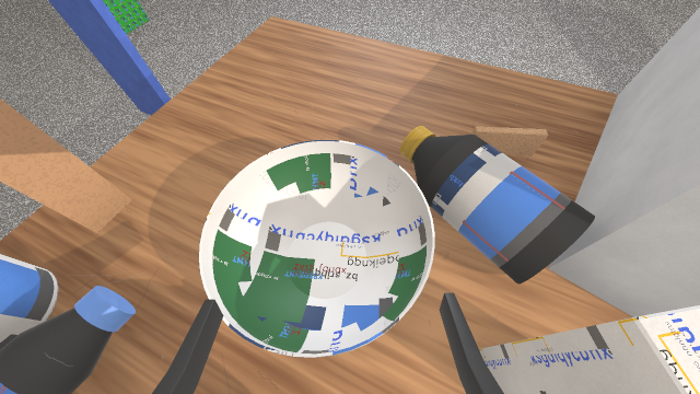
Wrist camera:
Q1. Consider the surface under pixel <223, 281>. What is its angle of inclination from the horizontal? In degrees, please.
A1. 72°.

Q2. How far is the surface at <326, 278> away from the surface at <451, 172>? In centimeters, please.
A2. 11.9 centimeters.

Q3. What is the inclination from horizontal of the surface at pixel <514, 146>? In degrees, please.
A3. 90°.

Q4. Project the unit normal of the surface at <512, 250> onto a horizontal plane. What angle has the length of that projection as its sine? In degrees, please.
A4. 67°.

